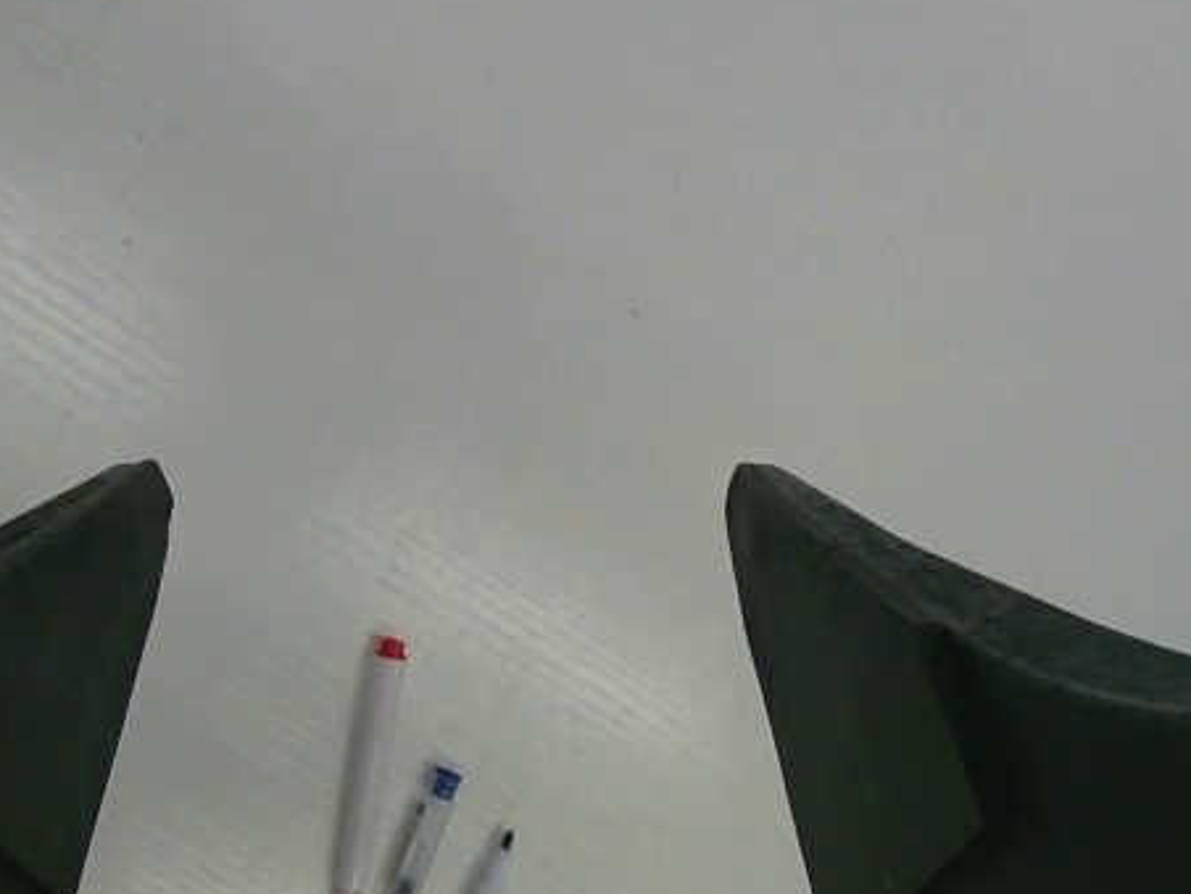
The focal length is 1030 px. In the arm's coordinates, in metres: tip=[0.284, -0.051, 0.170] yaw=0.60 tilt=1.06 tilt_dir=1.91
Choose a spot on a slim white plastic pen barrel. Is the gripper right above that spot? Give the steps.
Slim white plastic pen barrel: at (383, 684)
Going straight down, the gripper lands at: (237, 491)
Error right in the image ≈ 0.045 m
Error up in the image ≈ -0.058 m
Image right, in the arm's axes = (cos(yaw), sin(yaw)) = (cos(0.60), sin(0.60)) = (0.825, 0.565)
Image up, in the arm's axes = (-sin(yaw), cos(yaw)) = (-0.565, 0.825)
Move = error right × image right + error up × image up = 0.045 × (0.825, 0.565) + (-0.058) × (-0.565, 0.825) = (0.070, -0.022) m
Goal = tip + move = (0.284, -0.051) + (0.070, -0.022) = (0.354, -0.073) m
Distance to move = √(0.070² + (-0.022)²) = 0.073 m
Lined up (within 0.02 m)? 0.073 ≥ 0.02, so no
